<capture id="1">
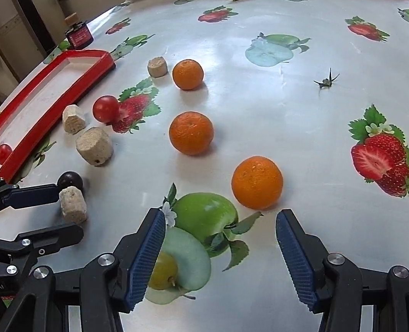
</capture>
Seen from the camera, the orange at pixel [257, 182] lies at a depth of 14.3 cm.
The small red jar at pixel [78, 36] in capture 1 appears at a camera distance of 43.7 cm.
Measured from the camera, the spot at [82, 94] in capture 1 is 30.8 cm away.
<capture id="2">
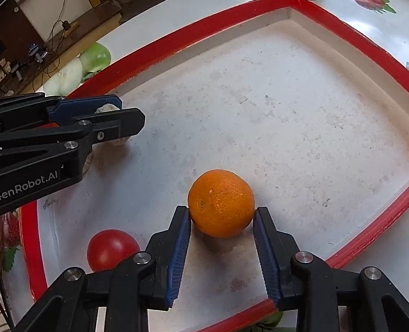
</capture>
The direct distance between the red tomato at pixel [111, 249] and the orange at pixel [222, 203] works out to 6.4 cm.
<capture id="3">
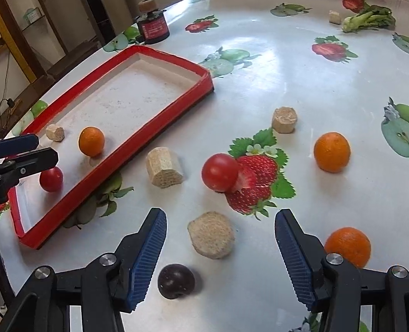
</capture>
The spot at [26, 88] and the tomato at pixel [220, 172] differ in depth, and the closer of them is the tomato at pixel [220, 172].
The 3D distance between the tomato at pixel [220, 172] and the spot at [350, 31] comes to 38.3 cm.
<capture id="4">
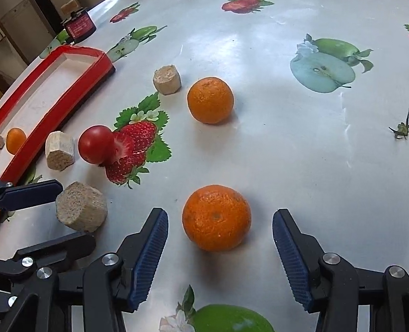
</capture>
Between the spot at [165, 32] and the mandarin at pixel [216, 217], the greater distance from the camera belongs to the spot at [165, 32].
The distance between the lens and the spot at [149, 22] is 32.3 cm.
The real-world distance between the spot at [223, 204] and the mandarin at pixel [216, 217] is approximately 0.8 cm.
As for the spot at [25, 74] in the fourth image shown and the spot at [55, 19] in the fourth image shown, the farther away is the spot at [55, 19] in the fourth image shown.
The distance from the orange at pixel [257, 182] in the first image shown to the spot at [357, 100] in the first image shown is 14.7 cm.
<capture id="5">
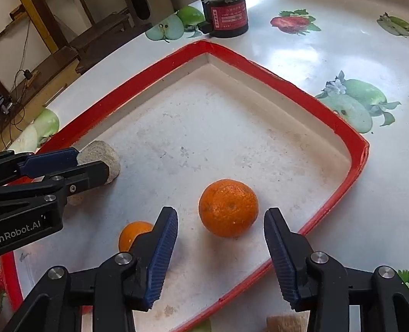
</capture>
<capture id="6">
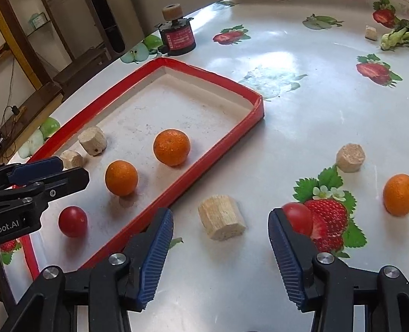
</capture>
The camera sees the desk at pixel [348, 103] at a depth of 23.7 cm.
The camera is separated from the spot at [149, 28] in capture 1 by 40.5 cm.
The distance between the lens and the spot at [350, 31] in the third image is 32.3 cm.
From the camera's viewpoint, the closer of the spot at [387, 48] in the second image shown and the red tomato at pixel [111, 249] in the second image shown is the red tomato at pixel [111, 249] in the second image shown.
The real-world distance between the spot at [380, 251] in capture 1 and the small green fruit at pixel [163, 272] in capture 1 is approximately 14.3 cm.
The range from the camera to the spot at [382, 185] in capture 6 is 17.3 cm.
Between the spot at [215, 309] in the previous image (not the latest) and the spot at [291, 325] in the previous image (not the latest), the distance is 4.1 cm.
